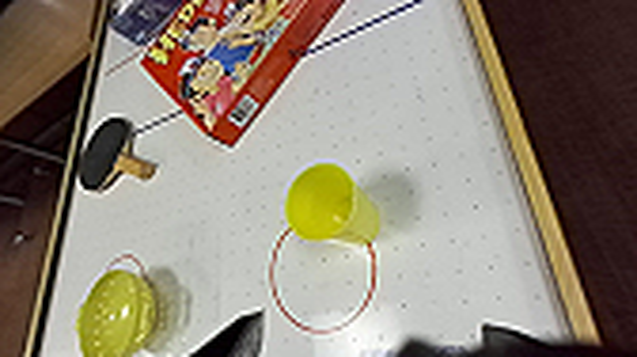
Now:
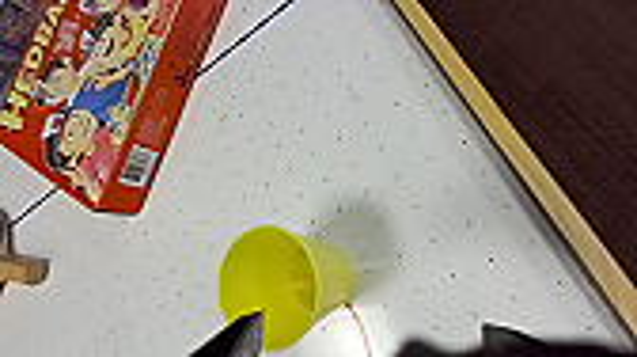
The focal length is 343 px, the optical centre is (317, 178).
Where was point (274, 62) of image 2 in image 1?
[366, 58]
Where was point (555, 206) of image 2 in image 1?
[540, 207]
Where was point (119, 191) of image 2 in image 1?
[226, 125]
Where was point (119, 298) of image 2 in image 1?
[203, 202]
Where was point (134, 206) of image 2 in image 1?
[231, 140]
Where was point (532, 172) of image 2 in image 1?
[532, 180]
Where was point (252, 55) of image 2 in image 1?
[351, 48]
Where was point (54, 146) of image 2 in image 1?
[188, 82]
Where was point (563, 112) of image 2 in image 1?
[633, 175]
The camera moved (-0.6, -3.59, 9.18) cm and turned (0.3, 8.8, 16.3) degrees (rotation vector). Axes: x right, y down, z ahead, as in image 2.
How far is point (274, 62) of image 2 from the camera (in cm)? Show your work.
Match in image 1: (366, 58)
Lens distortion: small
Corrected for the turn = (366, 58) rotated by (-0.3, -8.8, -16.3) degrees = (279, 59)
Shift in x = 279 - 274 = 5 px, too small to triangulate
Depth ≈ 32.9 cm
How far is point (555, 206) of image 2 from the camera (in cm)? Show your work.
Match in image 1: (540, 207)
Lens distortion: small
Corrected for the turn = (540, 207) rotated by (-0.3, -8.8, -16.3) degrees = (471, 155)
Shift in x = 471 - 555 = -84 px
Pixels from centre = 471 - 317 = 154 px
Depth = (focal length · move right - pixels from centre · move ahead) / shift = (343 · (-0.6) - 154 · 9.18) / (-84) = (-205.8 - 1413.72) / (-84) = -1619.52 / (-84) = 19.3 cm
